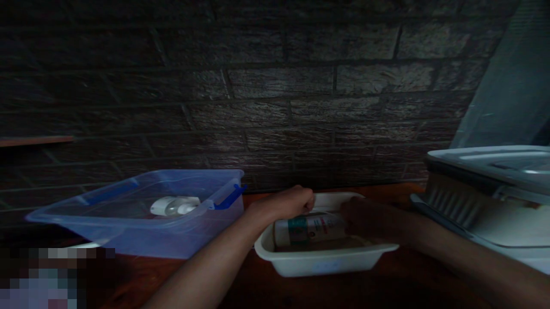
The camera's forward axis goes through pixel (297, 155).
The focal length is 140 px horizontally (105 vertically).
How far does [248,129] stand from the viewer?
44.9cm

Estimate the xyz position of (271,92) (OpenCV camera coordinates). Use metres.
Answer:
(-0.078, -0.248, 0.404)

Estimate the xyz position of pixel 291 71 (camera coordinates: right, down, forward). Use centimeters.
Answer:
(-1.8, -31.2, 38.0)

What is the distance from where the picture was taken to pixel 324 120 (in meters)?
0.452

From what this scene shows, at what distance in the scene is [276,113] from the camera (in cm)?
43.1

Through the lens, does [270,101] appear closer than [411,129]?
Yes

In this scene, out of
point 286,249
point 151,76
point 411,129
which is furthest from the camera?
point 411,129

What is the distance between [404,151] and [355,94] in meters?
0.353

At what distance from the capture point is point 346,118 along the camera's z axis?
45.6 cm

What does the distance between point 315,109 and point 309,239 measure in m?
0.457

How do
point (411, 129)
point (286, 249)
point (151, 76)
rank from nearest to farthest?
point (286, 249), point (151, 76), point (411, 129)

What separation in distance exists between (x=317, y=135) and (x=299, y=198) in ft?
1.007

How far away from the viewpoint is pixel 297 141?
18.95 inches

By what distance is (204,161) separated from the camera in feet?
1.605

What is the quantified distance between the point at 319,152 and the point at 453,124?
506mm

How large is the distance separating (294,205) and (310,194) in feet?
0.178

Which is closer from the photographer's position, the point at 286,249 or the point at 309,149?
the point at 286,249

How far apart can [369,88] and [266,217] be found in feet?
1.703

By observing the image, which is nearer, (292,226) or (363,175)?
(292,226)

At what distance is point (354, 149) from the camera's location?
1.680 ft

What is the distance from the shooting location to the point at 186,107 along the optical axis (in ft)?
1.320

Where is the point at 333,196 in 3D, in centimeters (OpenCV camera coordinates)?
(8.9, 13.4, 34.0)

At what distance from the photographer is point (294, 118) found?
0.444 meters
